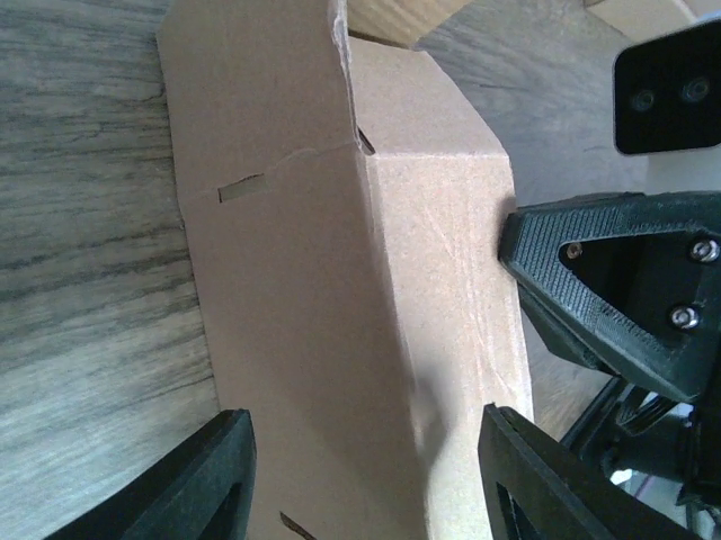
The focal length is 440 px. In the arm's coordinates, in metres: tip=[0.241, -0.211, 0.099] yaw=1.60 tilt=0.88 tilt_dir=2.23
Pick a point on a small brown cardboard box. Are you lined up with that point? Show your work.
Small brown cardboard box: at (358, 303)
Where the gripper would land, going straight down: (191, 376)
Offset right in the picture ≈ 0.001 m
Offset up in the picture ≈ 0.028 m
Picture right, in the arm's axes = (cos(yaw), sin(yaw)) = (cos(1.60), sin(1.60)) = (-0.029, 1.000)
Picture up, in the arm's axes = (-sin(yaw), cos(yaw)) = (-1.000, -0.029)
Move = offset right × picture right + offset up × picture up = 0.001 × (-0.029, 1.000) + 0.028 × (-1.000, -0.029) = (-0.028, 0.000) m
New position = tip + move = (0.241, -0.211) + (-0.028, 0.000) = (0.213, -0.211) m
Distance to move = √((-0.028)² + 0.000²) = 0.028 m
Lined up (within 0.02 m)? 0.028 ≥ 0.02, so no
